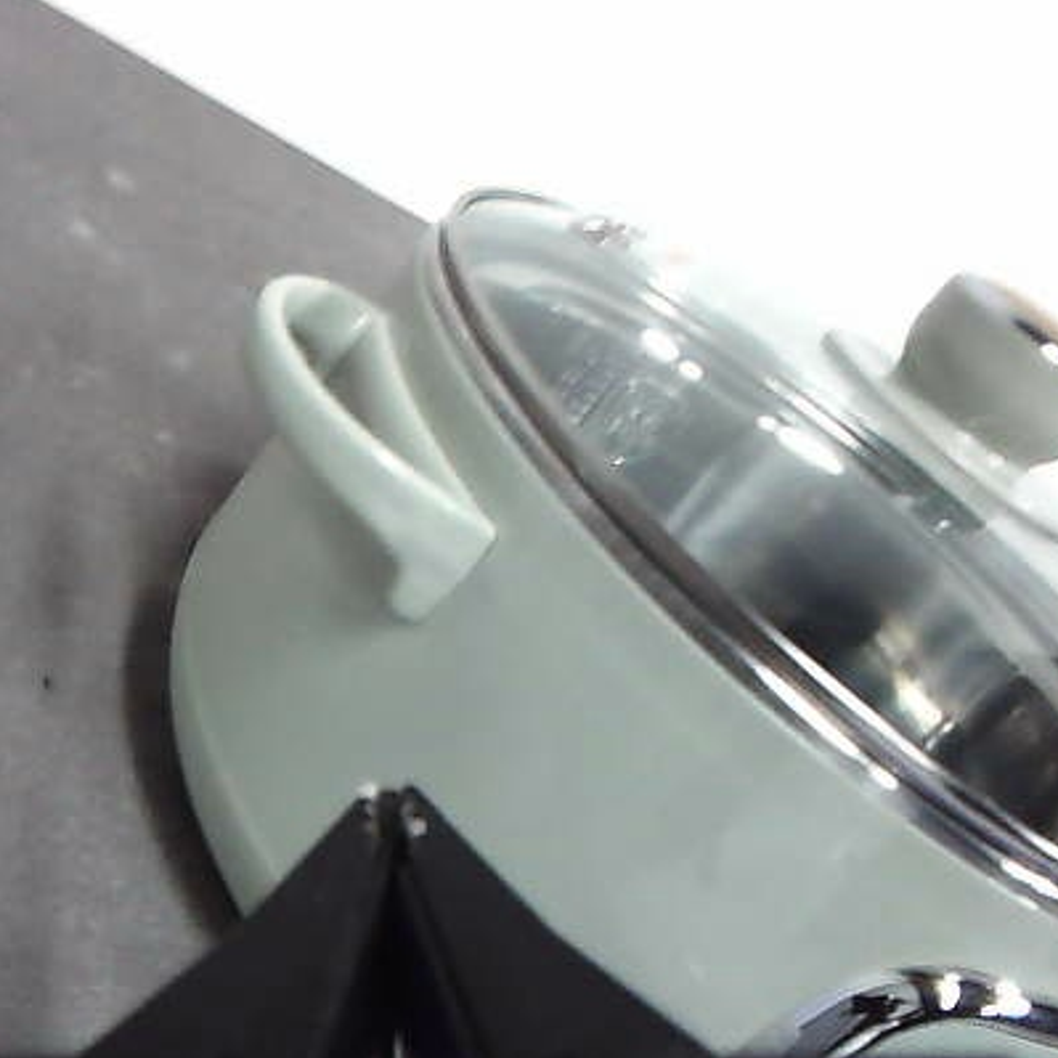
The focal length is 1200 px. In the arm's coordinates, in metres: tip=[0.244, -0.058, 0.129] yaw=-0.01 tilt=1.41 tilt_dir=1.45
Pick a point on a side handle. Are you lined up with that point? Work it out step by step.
Side handle: pixel (404, 491)
Where the gripper would land if lowered vertically: below the picture
Offset right in the picture ≈ 0.001 m
Offset up in the picture ≈ 0.078 m
Picture right, in the arm's axes = (cos(yaw), sin(yaw)) = (cos(-0.01), sin(-0.01)) = (1.000, -0.010)
Picture up, in the arm's axes = (-sin(yaw), cos(yaw)) = (0.010, 1.000)
Move = offset right × picture right + offset up × picture up = 0.001 × (1.000, -0.010) + 0.078 × (0.010, 1.000) = (0.002, 0.078) m
New position = tip + move = (0.244, -0.058) + (0.002, 0.078) = (0.246, 0.020) m
Length of the move = √(0.002² + 0.078²) = 0.078 m
Lined up (within 0.02 m)? 0.078 ≥ 0.02, so no
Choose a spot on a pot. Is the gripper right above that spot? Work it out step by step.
Pot: pixel (709, 595)
Where the gripper would land if lowered vertically: below the picture
Offset right in the picture ≈ 0.047 m
Offset up in the picture ≈ 0.061 m
Picture right, in the arm's axes = (cos(yaw), sin(yaw)) = (cos(-0.01), sin(-0.01)) = (1.000, -0.010)
Picture up, in the arm's axes = (-sin(yaw), cos(yaw)) = (0.010, 1.000)
Move = offset right × picture right + offset up × picture up = 0.047 × (1.000, -0.010) + 0.061 × (0.010, 1.000) = (0.048, 0.061) m
New position = tip + move = (0.244, -0.058) + (0.048, 0.061) = (0.292, 0.003) m
Length of the move = √(0.048² + 0.061²) = 0.078 m
Lined up (within 0.02 m)? 0.078 ≥ 0.02, so no
